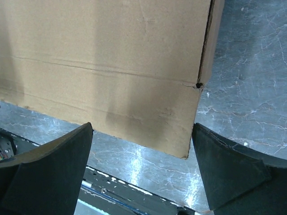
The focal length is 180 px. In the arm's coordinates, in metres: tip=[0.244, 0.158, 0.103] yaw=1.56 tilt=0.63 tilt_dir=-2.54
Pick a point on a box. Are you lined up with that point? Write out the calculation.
Box: pixel (112, 58)
Spot straight below the gripper: (141, 127)
Gap right in the image ≈ -0.029 m
Gap up in the image ≈ 0.055 m
Image right, in the arm's axes = (cos(yaw), sin(yaw)) = (cos(1.56), sin(1.56)) = (0.011, 1.000)
Image up, in the arm's axes = (-sin(yaw), cos(yaw)) = (-1.000, 0.011)
Move = gap right · image right + gap up · image up = -0.029 · (0.011, 1.000) + 0.055 · (-1.000, 0.011) = (-0.055, -0.028) m
Goal = tip + move = (0.244, 0.158) + (-0.055, -0.028) = (0.189, 0.130) m
Length of the move = √((-0.055)² + (-0.028)²) = 0.062 m
Lined up (within 0.02 m)? 0.062 ≥ 0.02, so no
